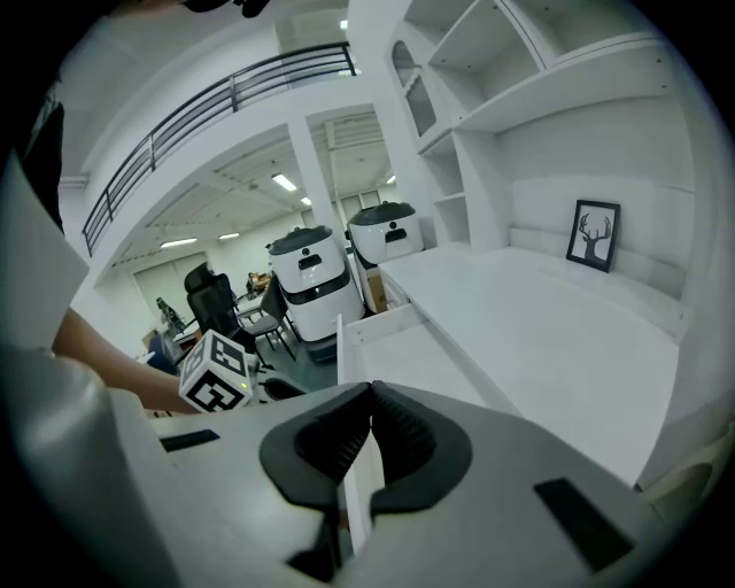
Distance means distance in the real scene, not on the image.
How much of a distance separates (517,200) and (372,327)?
807 mm

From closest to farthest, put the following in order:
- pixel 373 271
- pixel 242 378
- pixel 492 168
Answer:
pixel 242 378 < pixel 492 168 < pixel 373 271

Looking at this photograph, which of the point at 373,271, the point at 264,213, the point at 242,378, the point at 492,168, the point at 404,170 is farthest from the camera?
the point at 264,213

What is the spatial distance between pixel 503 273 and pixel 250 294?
474.6cm

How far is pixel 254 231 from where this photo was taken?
3794 millimetres

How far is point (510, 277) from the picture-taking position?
438mm

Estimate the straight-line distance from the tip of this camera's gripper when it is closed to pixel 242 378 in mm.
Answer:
164

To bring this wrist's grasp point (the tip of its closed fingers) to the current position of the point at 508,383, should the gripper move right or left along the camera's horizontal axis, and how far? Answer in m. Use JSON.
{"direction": "right", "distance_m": 0.196}

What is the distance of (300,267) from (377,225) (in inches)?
24.67

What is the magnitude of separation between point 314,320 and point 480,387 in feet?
4.095

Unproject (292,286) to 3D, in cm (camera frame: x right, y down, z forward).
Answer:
(-59.2, -7.3, 120.6)

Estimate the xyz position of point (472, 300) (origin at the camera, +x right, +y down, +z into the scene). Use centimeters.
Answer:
(24.6, 0.9, 39.6)

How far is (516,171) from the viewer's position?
0.505 m

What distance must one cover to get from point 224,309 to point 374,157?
401.7 cm

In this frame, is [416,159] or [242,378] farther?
[416,159]

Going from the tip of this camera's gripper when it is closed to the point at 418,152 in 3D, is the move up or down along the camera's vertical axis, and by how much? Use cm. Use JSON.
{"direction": "up", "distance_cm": 78.1}

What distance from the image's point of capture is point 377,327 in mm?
548

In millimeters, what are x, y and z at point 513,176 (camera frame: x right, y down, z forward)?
(595, -509, 526)

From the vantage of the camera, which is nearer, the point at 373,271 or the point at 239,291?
the point at 373,271

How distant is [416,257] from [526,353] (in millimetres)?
688

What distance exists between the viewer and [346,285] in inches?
54.48

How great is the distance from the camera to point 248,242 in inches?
150.88

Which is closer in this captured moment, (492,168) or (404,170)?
(492,168)

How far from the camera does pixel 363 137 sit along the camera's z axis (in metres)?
2.344

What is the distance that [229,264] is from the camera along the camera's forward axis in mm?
3838

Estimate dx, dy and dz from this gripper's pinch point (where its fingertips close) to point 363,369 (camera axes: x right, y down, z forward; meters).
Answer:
(-0.019, 0.149, 0.354)

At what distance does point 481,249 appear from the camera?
66.5 centimetres
